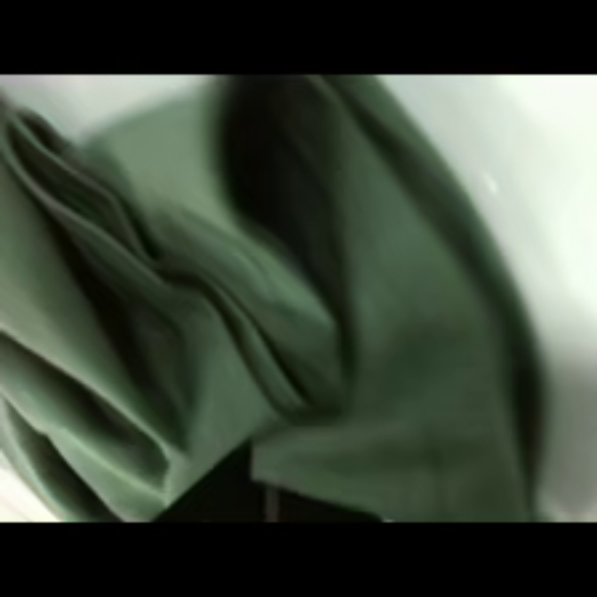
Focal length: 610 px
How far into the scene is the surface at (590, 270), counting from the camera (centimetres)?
9.3 centimetres
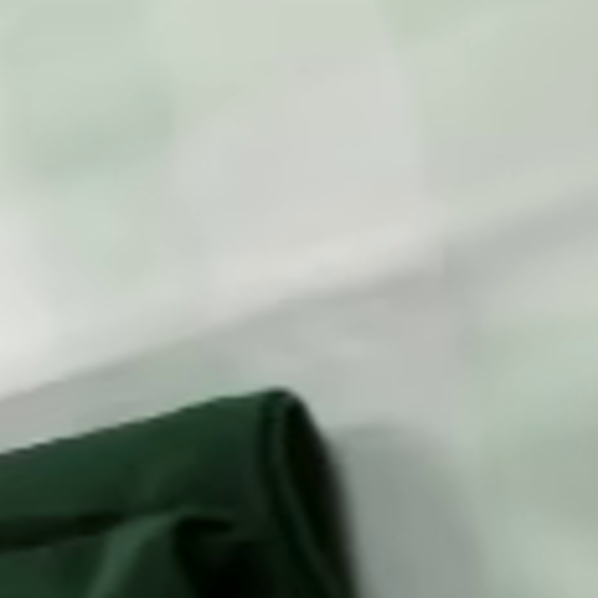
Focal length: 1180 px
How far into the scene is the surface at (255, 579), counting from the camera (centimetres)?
18.9 centimetres
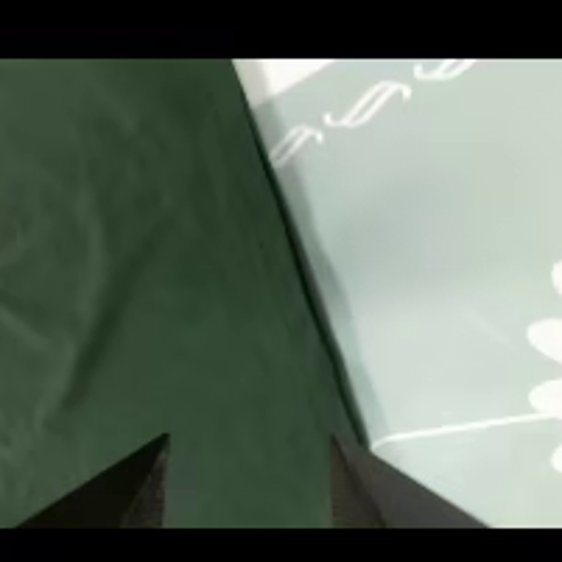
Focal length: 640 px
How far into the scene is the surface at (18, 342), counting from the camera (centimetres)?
36.6 centimetres
